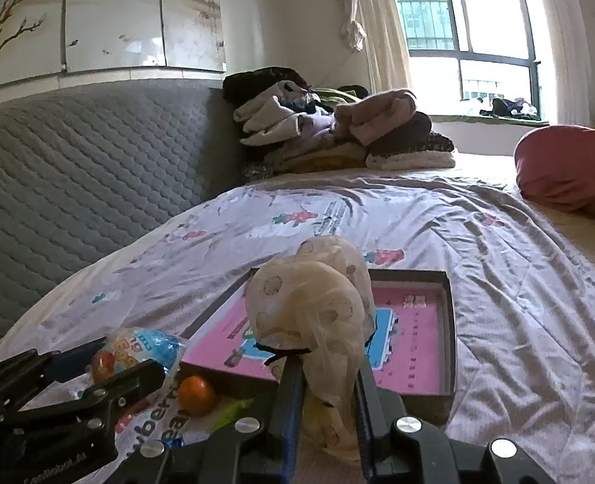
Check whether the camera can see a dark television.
no
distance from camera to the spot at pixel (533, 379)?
0.216 m
